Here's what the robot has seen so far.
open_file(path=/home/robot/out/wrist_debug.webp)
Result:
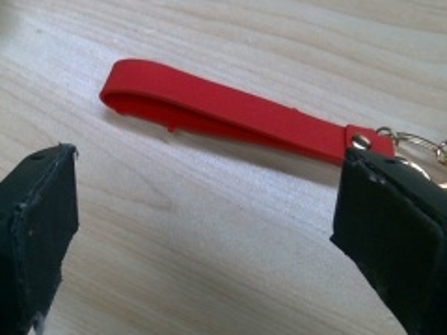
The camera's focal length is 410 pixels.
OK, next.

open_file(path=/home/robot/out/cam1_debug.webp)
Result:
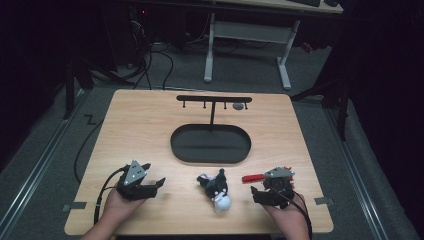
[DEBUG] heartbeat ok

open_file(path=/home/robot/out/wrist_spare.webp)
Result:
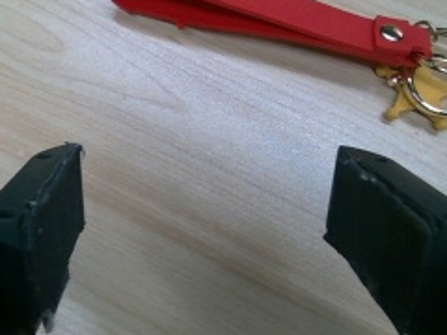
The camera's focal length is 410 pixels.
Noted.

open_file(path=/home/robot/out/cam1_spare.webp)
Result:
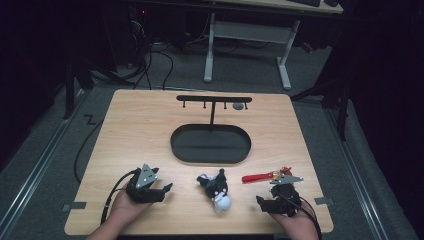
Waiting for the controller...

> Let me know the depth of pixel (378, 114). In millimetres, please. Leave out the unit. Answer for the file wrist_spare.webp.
146
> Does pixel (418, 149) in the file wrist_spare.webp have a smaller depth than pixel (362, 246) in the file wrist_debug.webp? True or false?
false
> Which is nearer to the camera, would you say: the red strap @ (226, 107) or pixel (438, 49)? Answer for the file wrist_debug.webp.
red strap @ (226, 107)
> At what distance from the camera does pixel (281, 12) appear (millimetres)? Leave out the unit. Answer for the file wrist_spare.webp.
134
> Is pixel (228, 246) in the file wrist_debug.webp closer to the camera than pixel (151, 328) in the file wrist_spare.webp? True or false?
false
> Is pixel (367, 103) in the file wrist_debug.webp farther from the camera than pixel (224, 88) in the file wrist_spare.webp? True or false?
true
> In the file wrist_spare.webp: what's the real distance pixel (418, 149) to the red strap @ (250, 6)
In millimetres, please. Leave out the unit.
74
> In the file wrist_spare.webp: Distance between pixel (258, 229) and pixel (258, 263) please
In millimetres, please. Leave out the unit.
10
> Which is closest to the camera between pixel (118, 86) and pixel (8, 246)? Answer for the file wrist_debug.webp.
pixel (8, 246)
